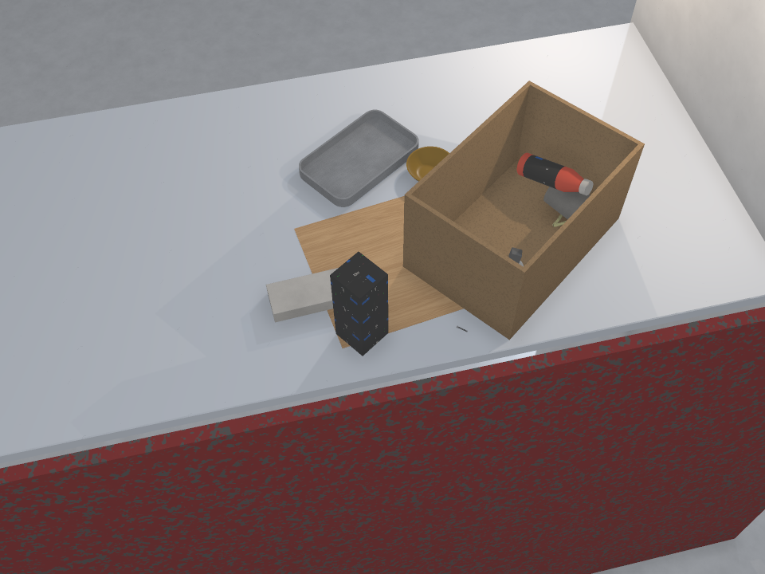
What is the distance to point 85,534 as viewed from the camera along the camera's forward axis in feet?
3.967

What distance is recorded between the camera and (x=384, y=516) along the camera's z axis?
4.695ft

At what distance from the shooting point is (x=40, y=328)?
1642mm

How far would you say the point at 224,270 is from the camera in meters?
1.713

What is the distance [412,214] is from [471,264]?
0.139 meters

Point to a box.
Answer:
[360,303]

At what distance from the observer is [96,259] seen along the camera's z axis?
173.0 centimetres

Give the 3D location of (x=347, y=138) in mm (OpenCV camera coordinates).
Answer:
(-78, -327, 1906)

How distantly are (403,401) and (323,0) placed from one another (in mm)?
2589

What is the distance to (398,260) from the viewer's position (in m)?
1.722

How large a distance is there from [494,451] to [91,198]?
1.030m

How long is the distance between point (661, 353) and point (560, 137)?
27.06 inches

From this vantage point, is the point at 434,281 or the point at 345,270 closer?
the point at 345,270

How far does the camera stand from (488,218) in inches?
69.90

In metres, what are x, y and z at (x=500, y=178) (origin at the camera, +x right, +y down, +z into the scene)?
(0.251, -0.231, 1.837)

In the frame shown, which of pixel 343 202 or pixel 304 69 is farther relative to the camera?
pixel 304 69

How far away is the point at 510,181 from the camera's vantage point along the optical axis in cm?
183.1

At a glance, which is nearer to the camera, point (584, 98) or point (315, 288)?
point (315, 288)
